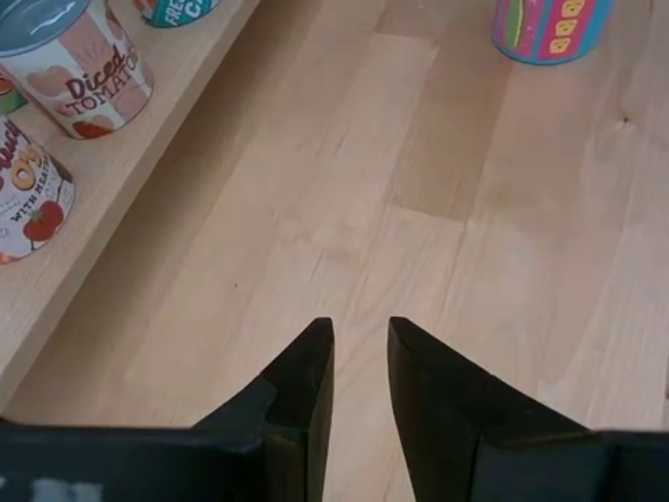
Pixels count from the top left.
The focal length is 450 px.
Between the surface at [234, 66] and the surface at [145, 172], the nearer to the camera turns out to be the surface at [145, 172].
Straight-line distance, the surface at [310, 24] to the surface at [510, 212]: 0.20 meters.
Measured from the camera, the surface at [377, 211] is 0.25 meters away.
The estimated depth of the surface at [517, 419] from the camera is 0.06 meters.
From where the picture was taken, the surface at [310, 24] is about 0.32 meters away.
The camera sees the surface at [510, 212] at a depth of 0.24 meters.
